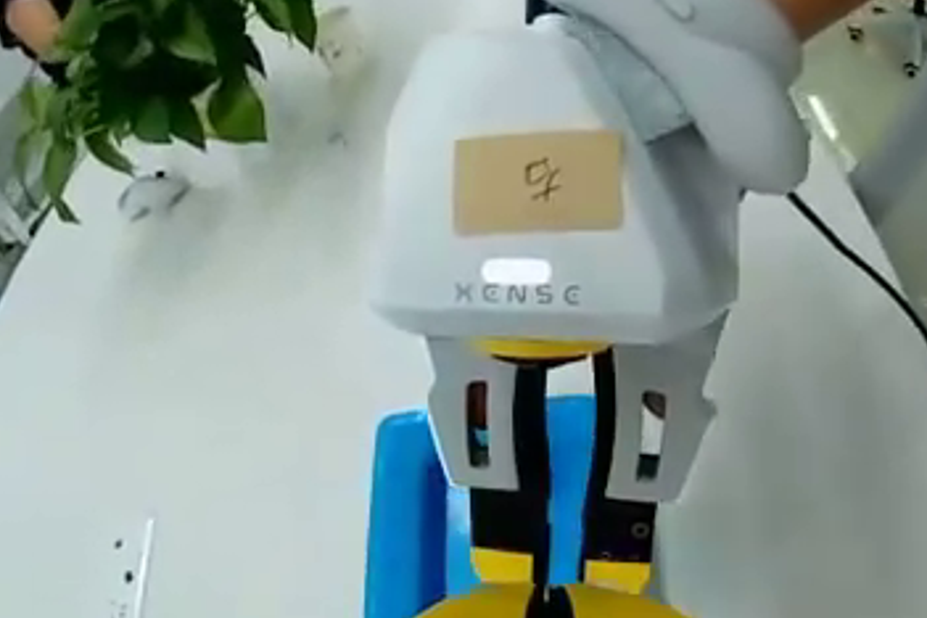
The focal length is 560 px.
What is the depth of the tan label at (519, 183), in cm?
8.4
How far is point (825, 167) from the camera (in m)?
0.417
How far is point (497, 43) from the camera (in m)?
0.084
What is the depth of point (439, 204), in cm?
8.3
